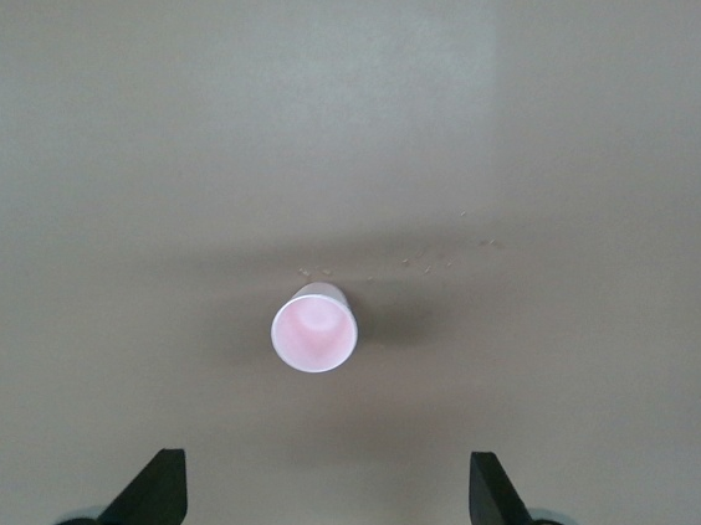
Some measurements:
Input: what is distance of the spot at pixel (632,45) to the camera
Measure in inches.
Output: 18
Input: Can you tell how far the spot at pixel (260,241) is from the camera? Measure in inches.
Output: 20
Input: Who's farther from the camera here, the spot at pixel (346,81) or the spot at pixel (67,426)?
Output: spot at pixel (67,426)
Input: Do you think the spot at pixel (520,117) or the spot at pixel (96,432) is closer to the camera?
Output: spot at pixel (520,117)
Input: i need the depth for the spot at pixel (153,241)
Measure in inches.
Output: 20
Input: Distance between the spot at pixel (96,432) and the spot at pixel (153,241) please
Measure in inches.
Output: 9
Input: How far from the spot at pixel (520,117) is the spot at pixel (632,45)? Measure in inches.
Output: 5
